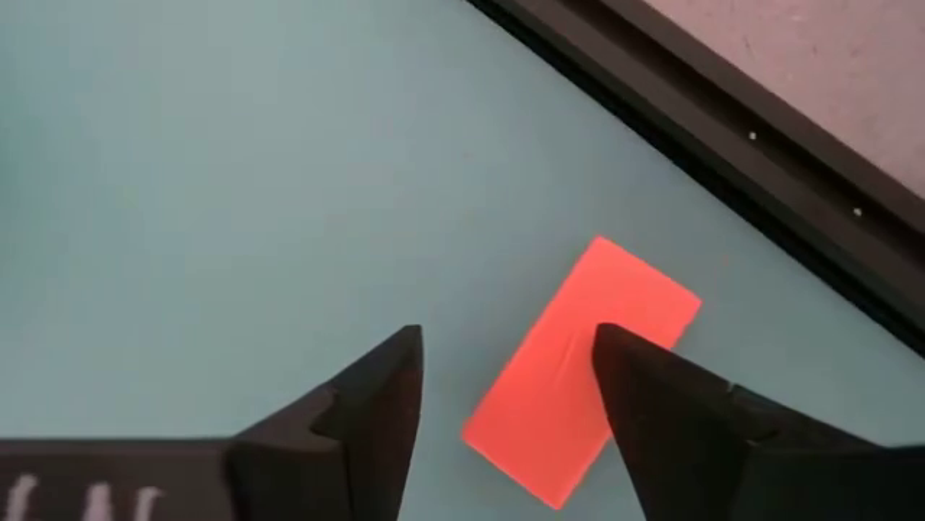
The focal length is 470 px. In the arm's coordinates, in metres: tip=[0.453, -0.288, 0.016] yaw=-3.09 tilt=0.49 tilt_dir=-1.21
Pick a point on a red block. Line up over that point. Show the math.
Red block: pixel (584, 371)
Spot straight below the gripper: (513, 339)
Error right in the picture ≈ 0.017 m
Error up in the picture ≈ -0.006 m
Picture right, in the arm's axes = (cos(yaw), sin(yaw)) = (cos(-3.09), sin(-3.09)) = (-0.999, -0.052)
Picture up, in the arm's axes = (-sin(yaw), cos(yaw)) = (0.052, -0.999)
Move = error right × picture right + error up × picture up = 0.017 × (-0.999, -0.052) + (-0.006) × (0.052, -0.999) = (-0.017, 0.005) m
Target = tip + move = (0.453, -0.288) + (-0.017, 0.005) = (0.436, -0.283) m
Distance to move = √((-0.017)² + 0.005²) = 0.018 m
Lined up to begin with (within 0.02 m)? 0.018 < 0.02, so yes
